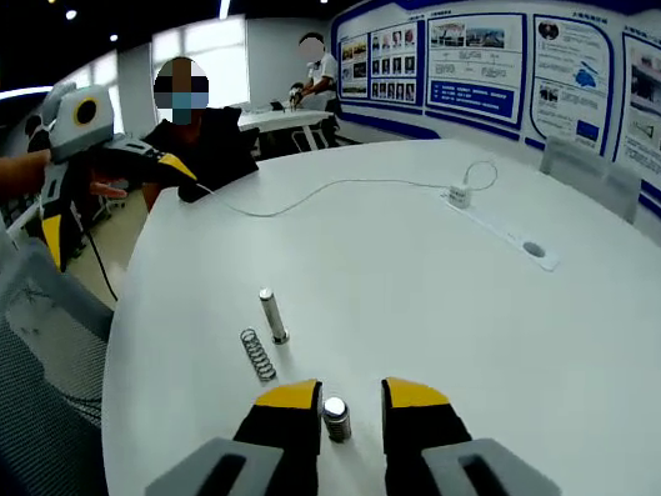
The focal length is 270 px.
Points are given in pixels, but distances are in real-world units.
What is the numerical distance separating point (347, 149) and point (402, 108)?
2.657 meters

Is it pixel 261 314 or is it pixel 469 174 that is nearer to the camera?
pixel 261 314

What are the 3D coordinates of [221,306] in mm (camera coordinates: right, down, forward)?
(-121, 64, 270)

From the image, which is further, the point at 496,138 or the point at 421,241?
the point at 496,138

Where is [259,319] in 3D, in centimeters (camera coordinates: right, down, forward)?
(-7.3, 7.1, 25.4)

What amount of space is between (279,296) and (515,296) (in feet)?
0.892

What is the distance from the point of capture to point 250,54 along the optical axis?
347.6 cm

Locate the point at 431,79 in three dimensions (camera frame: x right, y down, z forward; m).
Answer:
(1.037, -1.829, 2.250)

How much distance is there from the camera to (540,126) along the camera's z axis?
4.526 feet

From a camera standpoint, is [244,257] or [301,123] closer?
[244,257]

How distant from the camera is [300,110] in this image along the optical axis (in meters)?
2.538

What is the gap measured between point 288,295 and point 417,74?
10.215 feet

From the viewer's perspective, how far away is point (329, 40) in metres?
3.836

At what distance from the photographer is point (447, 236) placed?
35.8cm

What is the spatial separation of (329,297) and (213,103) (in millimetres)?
4741

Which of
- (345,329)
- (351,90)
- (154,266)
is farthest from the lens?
(351,90)

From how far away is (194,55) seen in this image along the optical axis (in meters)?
3.105

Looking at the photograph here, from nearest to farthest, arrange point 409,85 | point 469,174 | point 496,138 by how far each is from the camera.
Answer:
point 469,174 → point 496,138 → point 409,85

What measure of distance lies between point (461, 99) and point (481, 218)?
2346mm

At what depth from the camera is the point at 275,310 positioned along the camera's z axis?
20.8cm

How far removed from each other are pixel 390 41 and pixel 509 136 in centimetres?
205.4

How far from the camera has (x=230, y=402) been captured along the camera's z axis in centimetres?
17.7

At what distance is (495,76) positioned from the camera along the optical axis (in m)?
1.560
